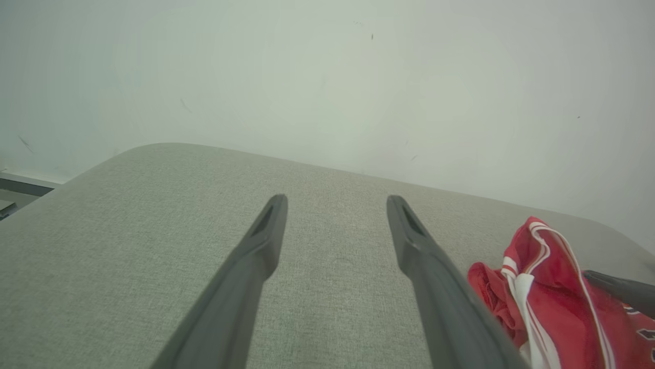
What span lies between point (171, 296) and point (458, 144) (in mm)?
673

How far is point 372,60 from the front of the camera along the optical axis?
541mm

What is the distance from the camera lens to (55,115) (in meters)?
0.581

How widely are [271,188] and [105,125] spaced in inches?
22.37

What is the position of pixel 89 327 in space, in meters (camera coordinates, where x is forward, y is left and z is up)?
(0.167, 0.172, -0.096)

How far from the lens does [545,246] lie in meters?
0.217

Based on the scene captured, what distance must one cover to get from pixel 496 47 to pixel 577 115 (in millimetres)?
296

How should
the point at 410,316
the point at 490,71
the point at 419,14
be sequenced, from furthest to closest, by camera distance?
the point at 490,71 → the point at 419,14 → the point at 410,316

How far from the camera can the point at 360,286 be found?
236 millimetres

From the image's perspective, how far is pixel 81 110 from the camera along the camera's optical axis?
579 mm

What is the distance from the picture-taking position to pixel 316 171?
1.439 ft

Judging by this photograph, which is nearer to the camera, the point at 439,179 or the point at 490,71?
the point at 490,71

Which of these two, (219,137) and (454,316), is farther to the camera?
(219,137)

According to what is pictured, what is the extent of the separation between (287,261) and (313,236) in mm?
47

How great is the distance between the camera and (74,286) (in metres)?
0.188

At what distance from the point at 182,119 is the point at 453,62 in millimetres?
649

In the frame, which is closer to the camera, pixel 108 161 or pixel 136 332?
pixel 136 332

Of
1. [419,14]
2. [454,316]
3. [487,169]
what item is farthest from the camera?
[487,169]

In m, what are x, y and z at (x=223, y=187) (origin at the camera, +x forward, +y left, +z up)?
(0.336, 0.143, 0.011)

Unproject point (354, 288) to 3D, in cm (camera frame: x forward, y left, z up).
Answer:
(23.2, -2.5, -8.8)

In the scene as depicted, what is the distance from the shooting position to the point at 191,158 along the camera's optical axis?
402 millimetres

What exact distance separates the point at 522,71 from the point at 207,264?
2.406ft

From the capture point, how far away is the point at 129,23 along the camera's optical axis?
49.4 cm
